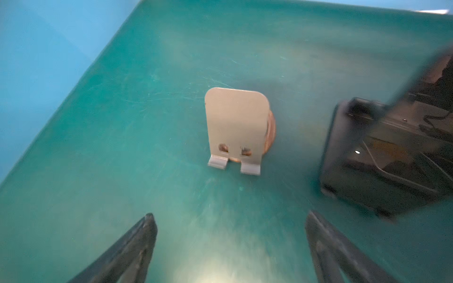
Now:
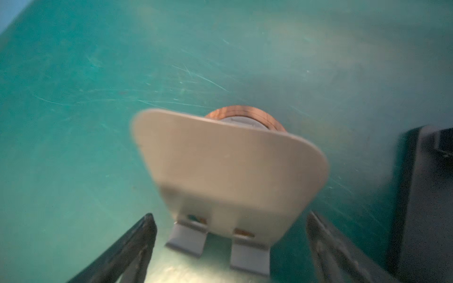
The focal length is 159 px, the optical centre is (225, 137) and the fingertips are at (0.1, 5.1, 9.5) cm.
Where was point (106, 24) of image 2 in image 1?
[160, 54]
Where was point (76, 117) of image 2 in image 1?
[148, 108]
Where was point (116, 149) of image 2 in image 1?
[174, 124]
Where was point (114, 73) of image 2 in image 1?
[168, 83]
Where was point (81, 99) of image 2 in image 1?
[149, 98]
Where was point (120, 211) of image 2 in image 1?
[180, 155]
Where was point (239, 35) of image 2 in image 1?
[242, 57]
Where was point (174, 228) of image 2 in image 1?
[211, 158]
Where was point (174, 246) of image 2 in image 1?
[211, 165]
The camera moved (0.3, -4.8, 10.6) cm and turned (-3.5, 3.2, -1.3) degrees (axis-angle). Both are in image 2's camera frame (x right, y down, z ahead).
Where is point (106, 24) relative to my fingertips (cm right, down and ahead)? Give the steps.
Same point in image 1: (160, 54)
Lens distortion: small
Corrected for the turn = (160, 54) rotated by (3.5, -3.2, 1.3) degrees = (149, 37)
Disparity in x = 149 − 106 = 43 px
Pixels from centre = 149 − 225 = -76 px
Depth = (focal length × move right − pixels from centre × move ahead) / disparity = (159 × 0.3 − (-76) × 10.6) / 43 = (47.7 − (-805.6)) / 43 = 853.3 / 43 = 19.8 cm
Right of the camera ≈ -14.8 cm
Down from the camera ≈ -13.0 cm
Offset = (right, down, depth) − fingertips = (-14.8, -13.0, 19.8) − (0.1, 5.1, 9.5) = (-14.9, -18.1, 10.3) cm
Between the fingers? no
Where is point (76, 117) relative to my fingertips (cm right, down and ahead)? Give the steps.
Same point in image 1: (148, 108)
Lens distortion: small
Corrected for the turn = (148, 108) rotated by (3.5, -3.2, 1.3) degrees = (136, 95)
Disparity in x = 136 − 76 = 60 px
Pixels from centre = 136 − 225 = -89 px
Depth = (focal length × move right − pixels from centre × move ahead) / disparity = (159 × 0.3 − (-89) × 10.6) / 60 = (47.7 − (-943.4)) / 60 = 991.1 / 60 = 16.5 cm
Right of the camera ≈ -15.5 cm
Down from the camera ≈ -1.9 cm
Offset = (right, down, depth) − fingertips = (-15.5, -1.9, 16.5) − (0.1, 5.1, 9.5) = (-15.6, -7.0, 7.0) cm
Between the fingers? no
